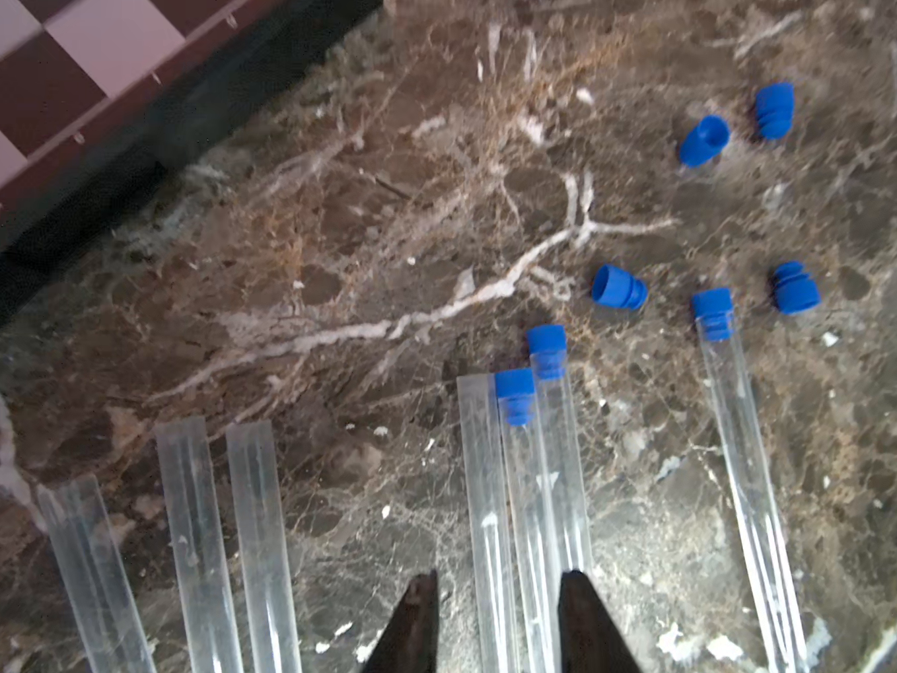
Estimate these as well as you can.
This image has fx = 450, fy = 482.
jaw tips to the test tubes at pixel 485,504 forward along the gripper's pointing direction (m) = 0.070
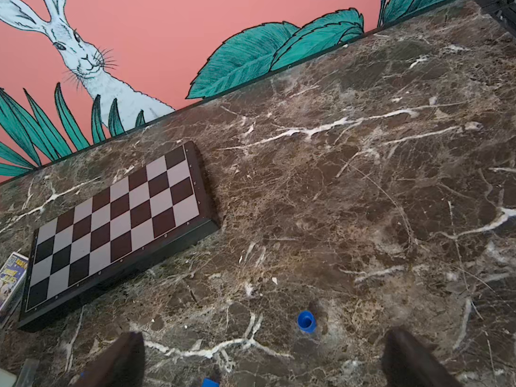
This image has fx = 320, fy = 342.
jaw tips to the loose stopper at pixel 307,321 forward along the gripper's pointing direction (m) = 0.144
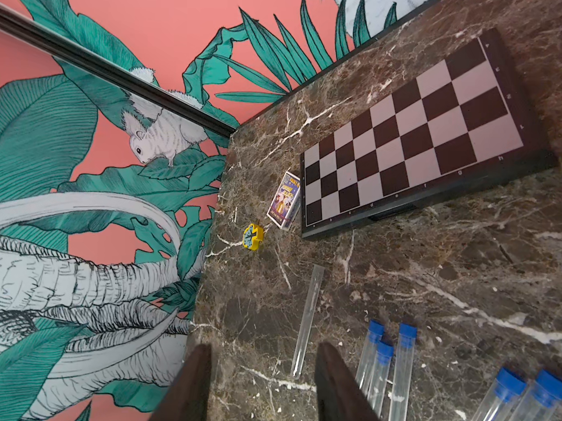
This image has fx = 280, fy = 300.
jaw tips to the bare tube at pixel 309,319 forward along the gripper's pointing direction (m) = 0.217
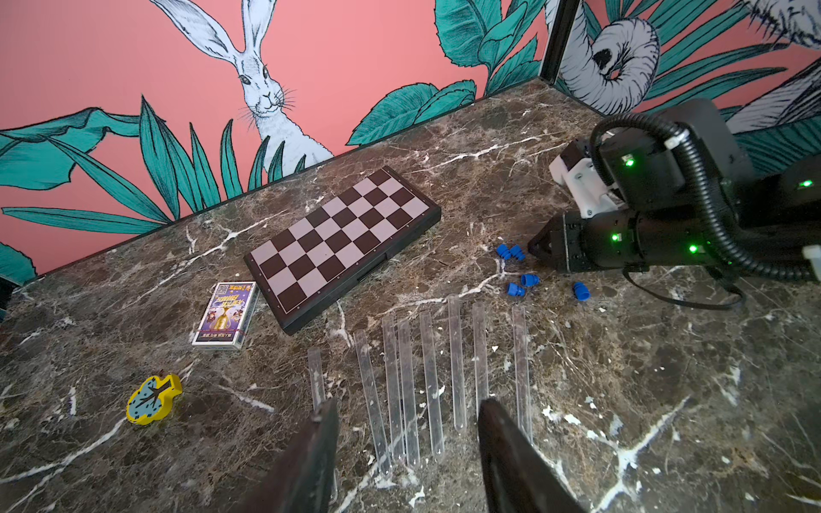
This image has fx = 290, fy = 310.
jaw tips to the yellow-and-blue toy at pixel 153,400 forward along the gripper's pointing direction (m) = 0.168
